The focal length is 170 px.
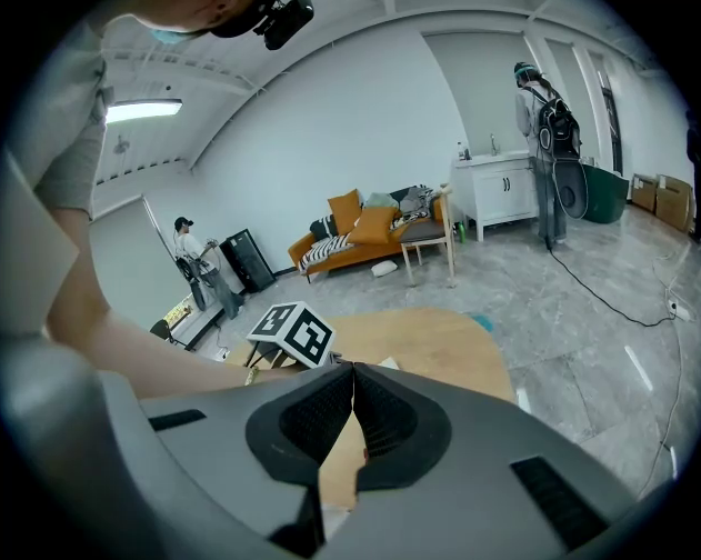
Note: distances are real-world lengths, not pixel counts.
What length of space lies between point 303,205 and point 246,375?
2367 millimetres

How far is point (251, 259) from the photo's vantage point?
256.1cm

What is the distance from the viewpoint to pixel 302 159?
182.0 cm

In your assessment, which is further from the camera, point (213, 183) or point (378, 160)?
point (213, 183)

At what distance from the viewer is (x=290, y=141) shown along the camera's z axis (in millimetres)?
1713

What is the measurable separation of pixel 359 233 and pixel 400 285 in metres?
0.60

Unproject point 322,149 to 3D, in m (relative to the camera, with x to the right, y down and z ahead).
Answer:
(-0.340, -1.578, 1.711)

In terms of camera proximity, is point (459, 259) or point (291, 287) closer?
point (459, 259)

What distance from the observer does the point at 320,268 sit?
186.9 centimetres

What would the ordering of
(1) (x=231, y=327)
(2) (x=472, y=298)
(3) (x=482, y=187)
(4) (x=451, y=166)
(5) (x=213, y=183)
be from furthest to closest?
(5) (x=213, y=183) > (1) (x=231, y=327) > (4) (x=451, y=166) > (3) (x=482, y=187) > (2) (x=472, y=298)

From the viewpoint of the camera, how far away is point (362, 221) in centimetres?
162.1

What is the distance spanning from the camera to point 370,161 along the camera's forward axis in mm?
1684

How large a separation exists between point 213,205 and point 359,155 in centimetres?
273.5

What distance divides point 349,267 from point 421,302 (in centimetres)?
116.9

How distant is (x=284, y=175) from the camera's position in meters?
1.97

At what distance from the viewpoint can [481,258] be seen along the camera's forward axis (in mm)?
1215

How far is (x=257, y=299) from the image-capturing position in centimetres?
248.0

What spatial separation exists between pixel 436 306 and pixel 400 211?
1133 mm

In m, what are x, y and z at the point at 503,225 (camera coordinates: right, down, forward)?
(1.795, -0.652, 1.492)

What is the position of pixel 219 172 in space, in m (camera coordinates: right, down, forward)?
(-2.193, -1.793, 2.096)

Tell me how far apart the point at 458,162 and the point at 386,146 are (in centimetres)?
79.7

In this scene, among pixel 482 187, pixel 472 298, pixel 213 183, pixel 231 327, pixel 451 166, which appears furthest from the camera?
pixel 213 183

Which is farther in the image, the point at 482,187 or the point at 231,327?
the point at 231,327
